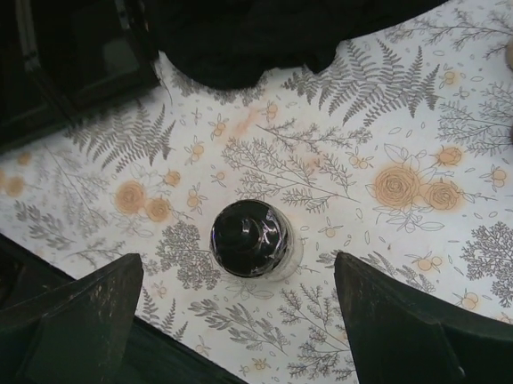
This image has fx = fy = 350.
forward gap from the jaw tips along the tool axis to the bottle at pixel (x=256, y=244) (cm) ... 5.7
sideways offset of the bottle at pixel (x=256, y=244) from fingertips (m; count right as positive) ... 0.012
